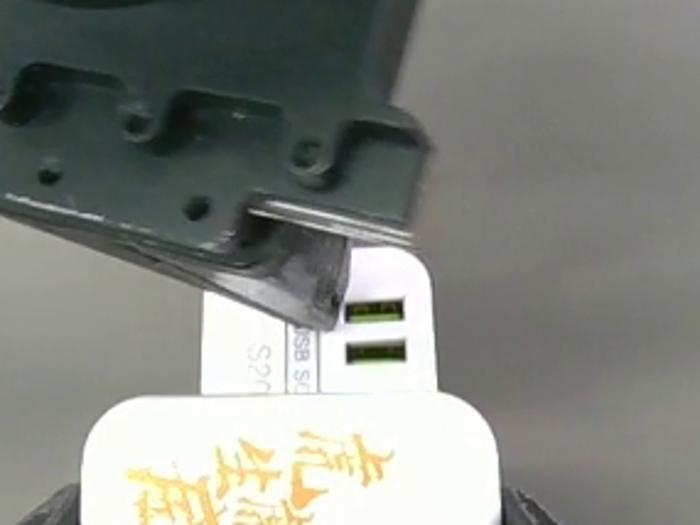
Checking: how far is the surface at (163, 28) from my camera right now (mm)?
Answer: 106 mm
Checking: how far is the surface at (657, 278) from my camera right now (mm)?
Answer: 231 mm
Checking: how far is the surface at (111, 62) from my camera right now (mm)?
Answer: 107 mm
Checking: how far is the surface at (190, 13) from my camera right now (mm)?
Answer: 105 mm
Checking: how far is the surface at (308, 329) from my camera right now (mm)?
Answer: 200 mm
Checking: how far is the surface at (443, 217) from my camera right now (mm)?
Answer: 243 mm
What's the range from the camera to the surface at (187, 482) (mm)?
Answer: 123 mm
